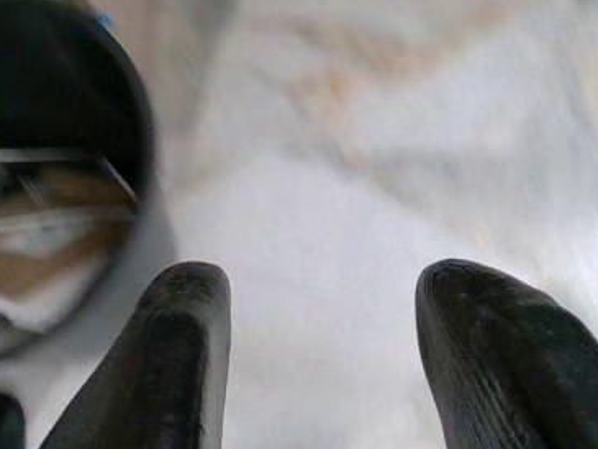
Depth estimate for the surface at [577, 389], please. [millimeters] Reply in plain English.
The camera sees the surface at [577, 389] at a depth of 67 millimetres.
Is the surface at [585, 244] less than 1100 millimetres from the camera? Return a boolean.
true
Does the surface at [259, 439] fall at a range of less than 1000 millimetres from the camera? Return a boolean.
true
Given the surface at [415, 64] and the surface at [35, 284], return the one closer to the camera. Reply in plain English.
Of the surface at [415, 64] and the surface at [35, 284], nearest the camera position is the surface at [35, 284].
